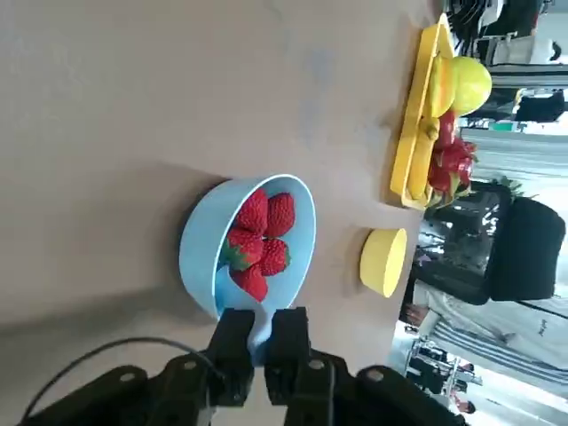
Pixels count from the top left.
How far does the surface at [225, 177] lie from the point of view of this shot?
257 millimeters
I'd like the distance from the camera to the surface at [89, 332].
190 millimeters
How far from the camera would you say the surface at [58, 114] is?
156 millimeters
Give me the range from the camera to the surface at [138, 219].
201 millimeters
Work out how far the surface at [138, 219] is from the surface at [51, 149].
60 millimeters
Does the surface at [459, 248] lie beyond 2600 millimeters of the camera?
yes
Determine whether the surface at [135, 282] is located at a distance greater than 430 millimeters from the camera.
no
